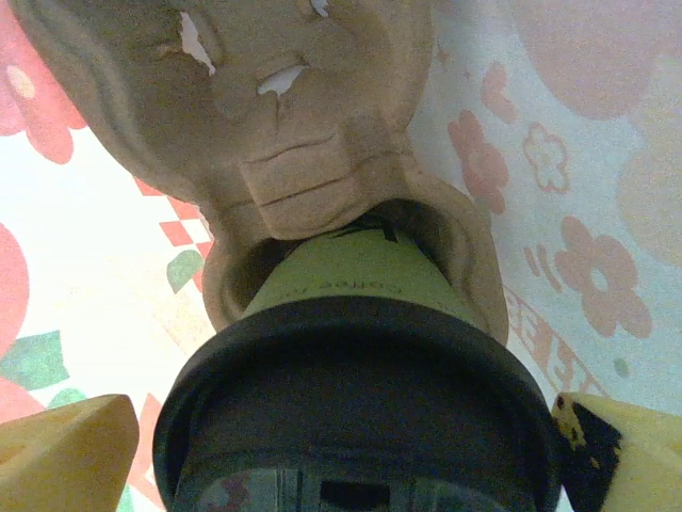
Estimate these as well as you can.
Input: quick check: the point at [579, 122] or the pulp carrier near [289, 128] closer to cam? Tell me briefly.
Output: I'd say the pulp carrier near [289, 128].
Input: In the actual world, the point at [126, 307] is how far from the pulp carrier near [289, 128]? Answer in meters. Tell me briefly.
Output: 0.129 meters
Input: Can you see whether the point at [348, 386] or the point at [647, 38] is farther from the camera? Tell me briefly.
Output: The point at [647, 38] lies farther out.
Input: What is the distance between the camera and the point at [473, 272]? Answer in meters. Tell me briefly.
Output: Approximately 0.146 meters.
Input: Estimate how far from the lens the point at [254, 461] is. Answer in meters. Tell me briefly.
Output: I'd estimate 0.064 meters.
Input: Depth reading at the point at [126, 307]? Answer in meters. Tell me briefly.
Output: Close to 0.205 meters.
